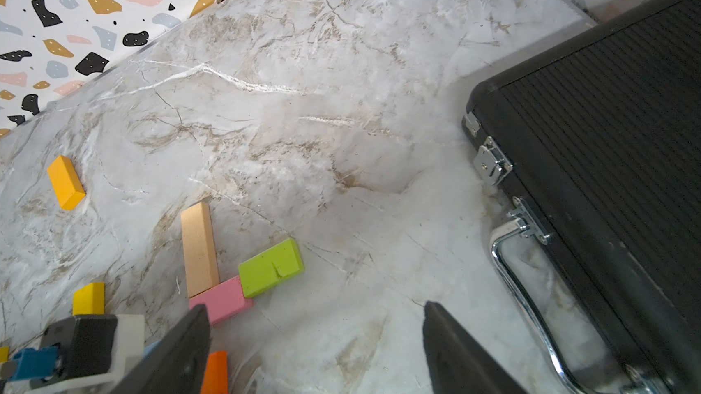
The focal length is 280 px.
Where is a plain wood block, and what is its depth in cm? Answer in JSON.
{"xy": [201, 267], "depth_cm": 28.7}
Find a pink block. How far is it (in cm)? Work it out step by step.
Pixel: (226, 301)
Opposite edges: (213, 287), (227, 317)
Size in pixels = sqrt((227 - 213)^2 + (317 - 287)^2) = 33 px
Real size ≈ 3.0 cm
Depth = focal length * real size / size in pixels = 280 * 3.0 / 33 = 25.5 cm
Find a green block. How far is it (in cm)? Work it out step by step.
Pixel: (275, 266)
Opposite edges: (241, 283), (299, 253)
Size in pixels = sqrt((299 - 241)^2 + (283 - 253)^2) = 65 px
Real size ≈ 6.4 cm
Depth = focal length * real size / size in pixels = 280 * 6.4 / 65 = 27.6 cm
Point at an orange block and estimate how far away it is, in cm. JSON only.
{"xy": [215, 379], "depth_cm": 24.1}
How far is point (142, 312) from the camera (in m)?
0.306
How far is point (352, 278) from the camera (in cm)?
25.2
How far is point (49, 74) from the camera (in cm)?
51.5
